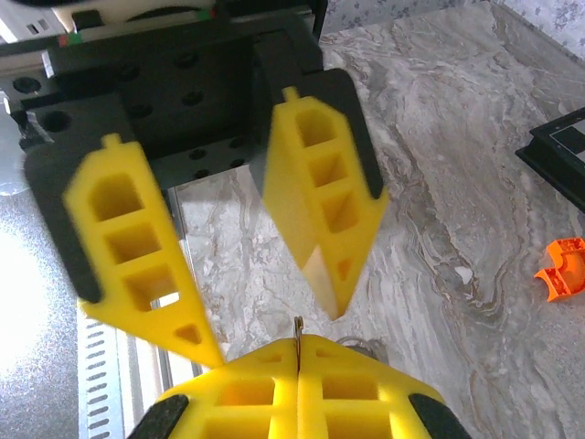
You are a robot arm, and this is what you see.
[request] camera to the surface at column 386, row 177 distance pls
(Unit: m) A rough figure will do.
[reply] 0.48 m
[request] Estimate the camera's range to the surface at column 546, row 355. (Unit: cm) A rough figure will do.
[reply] 35 cm
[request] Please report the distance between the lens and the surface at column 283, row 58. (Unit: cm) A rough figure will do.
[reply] 10 cm
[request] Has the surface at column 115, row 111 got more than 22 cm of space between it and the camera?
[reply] No
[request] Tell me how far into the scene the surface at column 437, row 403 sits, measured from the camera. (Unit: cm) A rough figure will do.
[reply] 6 cm
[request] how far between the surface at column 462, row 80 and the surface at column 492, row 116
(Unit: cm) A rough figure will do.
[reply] 10 cm
